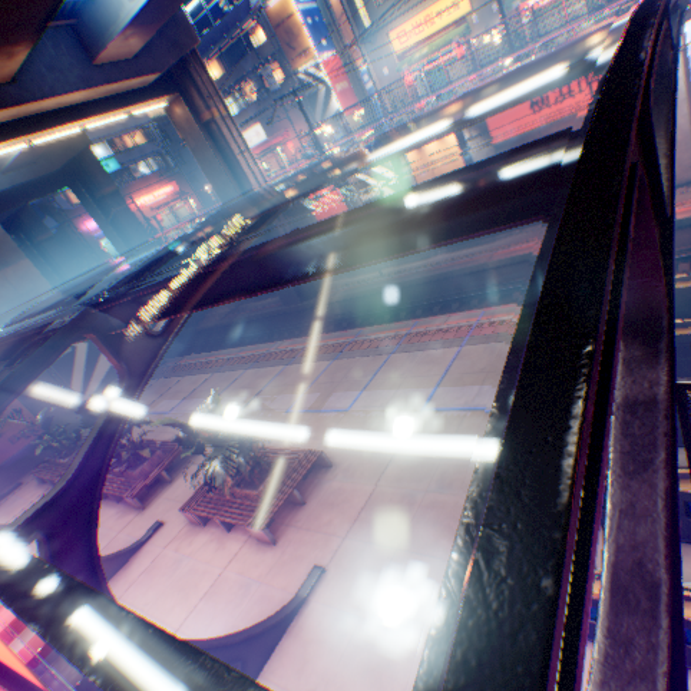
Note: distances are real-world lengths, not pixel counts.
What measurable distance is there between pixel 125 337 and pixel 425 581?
264 inches

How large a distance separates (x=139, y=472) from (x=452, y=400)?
1135cm

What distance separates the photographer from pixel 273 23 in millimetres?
36997

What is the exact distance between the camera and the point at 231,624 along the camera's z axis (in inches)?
387

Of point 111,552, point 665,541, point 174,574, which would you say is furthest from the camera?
point 111,552

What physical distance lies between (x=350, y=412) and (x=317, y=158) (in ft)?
45.2

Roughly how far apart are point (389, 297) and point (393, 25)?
60.8 ft

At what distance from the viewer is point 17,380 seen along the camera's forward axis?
6462 millimetres

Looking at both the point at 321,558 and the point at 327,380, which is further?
the point at 327,380

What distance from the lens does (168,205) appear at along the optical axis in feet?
188

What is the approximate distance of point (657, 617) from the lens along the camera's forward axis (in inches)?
71.3

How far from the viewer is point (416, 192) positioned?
10.6 feet

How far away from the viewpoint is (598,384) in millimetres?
1384

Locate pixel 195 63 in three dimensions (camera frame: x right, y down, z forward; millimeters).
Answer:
(-7373, -14131, 24598)

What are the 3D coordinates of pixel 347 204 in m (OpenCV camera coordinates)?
(0.24, -7.40, 24.62)

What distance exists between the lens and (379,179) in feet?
77.6

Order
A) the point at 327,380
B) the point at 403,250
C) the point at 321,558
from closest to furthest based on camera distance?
the point at 403,250 → the point at 321,558 → the point at 327,380

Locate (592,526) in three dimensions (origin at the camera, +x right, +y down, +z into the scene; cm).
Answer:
(64, 47, 111)

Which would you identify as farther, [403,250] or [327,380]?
[327,380]

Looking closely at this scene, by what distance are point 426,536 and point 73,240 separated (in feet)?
171

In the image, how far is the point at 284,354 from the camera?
22.7 m

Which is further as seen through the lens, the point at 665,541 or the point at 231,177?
the point at 231,177

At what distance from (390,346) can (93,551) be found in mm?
12600
